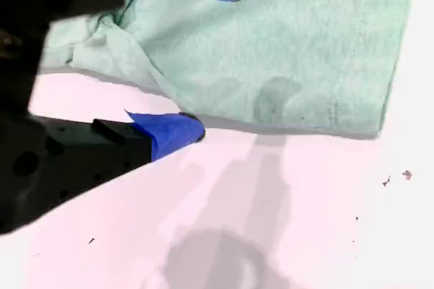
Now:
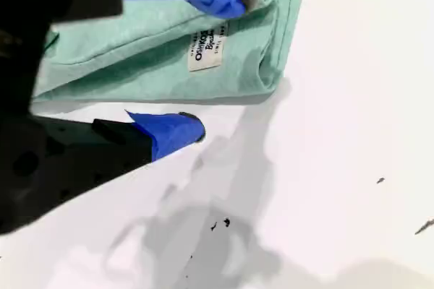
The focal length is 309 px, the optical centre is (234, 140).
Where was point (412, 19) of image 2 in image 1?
out of view
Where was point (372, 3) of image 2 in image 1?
out of view
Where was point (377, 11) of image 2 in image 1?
out of view
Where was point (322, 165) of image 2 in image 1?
out of view
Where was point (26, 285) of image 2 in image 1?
[127, 269]
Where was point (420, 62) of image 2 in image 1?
out of view
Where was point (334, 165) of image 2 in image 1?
out of view
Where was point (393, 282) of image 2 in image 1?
out of view
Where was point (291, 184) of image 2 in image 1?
out of view
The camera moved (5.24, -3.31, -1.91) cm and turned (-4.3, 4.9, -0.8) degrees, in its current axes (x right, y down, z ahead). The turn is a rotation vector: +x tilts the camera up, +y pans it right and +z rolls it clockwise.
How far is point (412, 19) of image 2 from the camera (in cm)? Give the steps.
Same point in image 1: out of view, so can't triangulate
Depth by eye ≈ 11.8 cm
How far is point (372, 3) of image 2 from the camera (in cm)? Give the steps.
Same point in image 1: out of view, so can't triangulate
Depth by eye ≈ 12.8 cm
